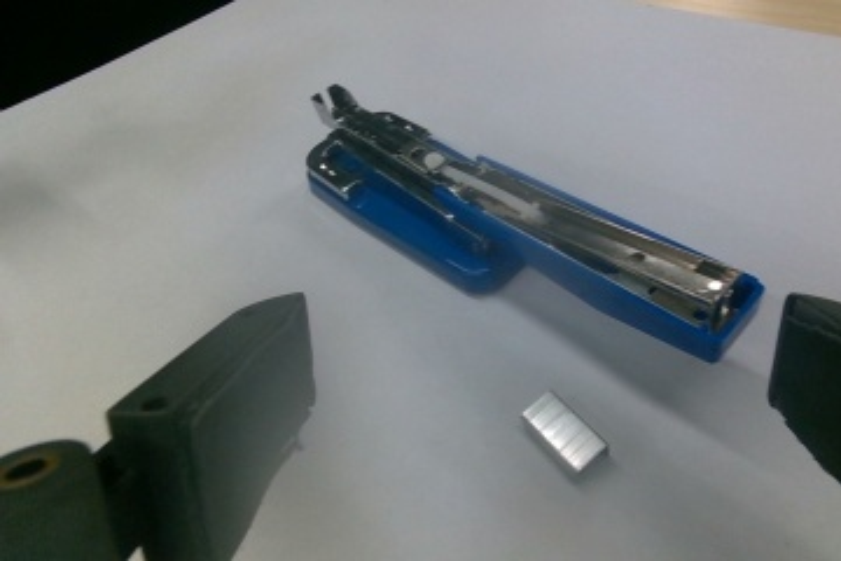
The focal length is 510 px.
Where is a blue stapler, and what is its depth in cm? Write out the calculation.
Position in the image: (459, 211)
Endpoints: (495, 288), (543, 182)
Size in pixels = sqrt((543 - 495)**2 + (288 - 182)**2) = 116 px
Actual size ~ 4.3 cm
Depth = focal length * actual size / size in pixels = 510 * 4.3 / 116 = 18.9 cm
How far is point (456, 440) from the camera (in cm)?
15.7
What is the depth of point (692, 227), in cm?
19.4
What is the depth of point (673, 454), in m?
0.142
